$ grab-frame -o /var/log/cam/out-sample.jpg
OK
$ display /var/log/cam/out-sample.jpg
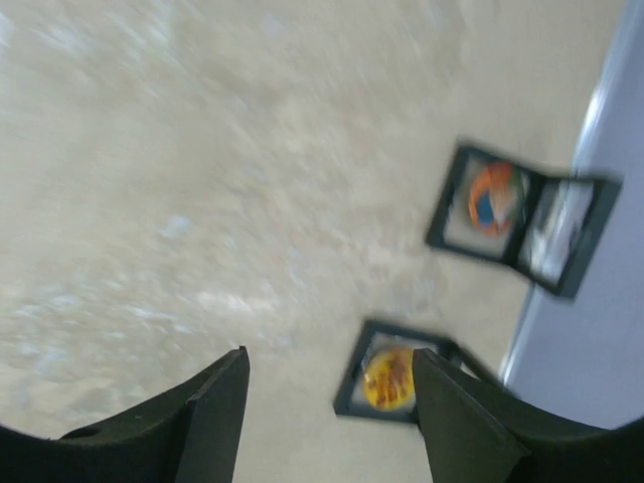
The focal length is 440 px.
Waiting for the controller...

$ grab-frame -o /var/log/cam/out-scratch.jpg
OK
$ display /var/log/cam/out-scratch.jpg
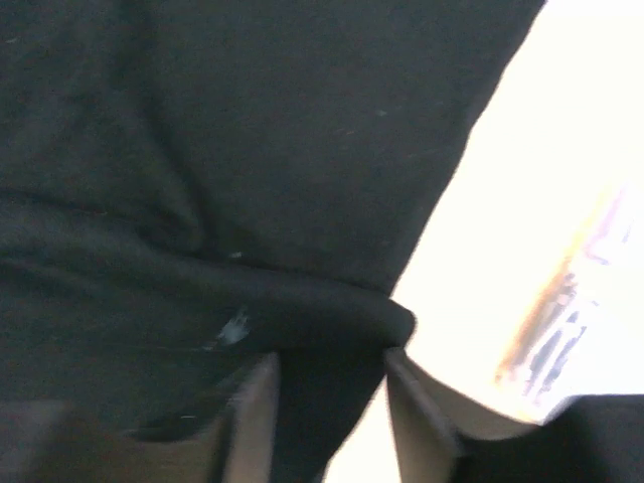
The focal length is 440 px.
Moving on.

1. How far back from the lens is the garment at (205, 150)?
Maybe 6 inches.
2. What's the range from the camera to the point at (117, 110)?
It's 5 inches away.
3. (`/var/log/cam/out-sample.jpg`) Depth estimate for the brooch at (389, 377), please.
Somewhere near 12 inches.
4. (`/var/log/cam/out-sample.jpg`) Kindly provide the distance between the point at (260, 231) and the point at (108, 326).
Straight line: 4 inches.
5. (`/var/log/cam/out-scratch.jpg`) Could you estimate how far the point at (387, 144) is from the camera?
It's about 6 inches away.
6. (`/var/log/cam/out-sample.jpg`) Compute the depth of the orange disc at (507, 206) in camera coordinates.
11 inches.
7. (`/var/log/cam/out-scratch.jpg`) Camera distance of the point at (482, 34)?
The camera is 6 inches from the point at (482, 34).
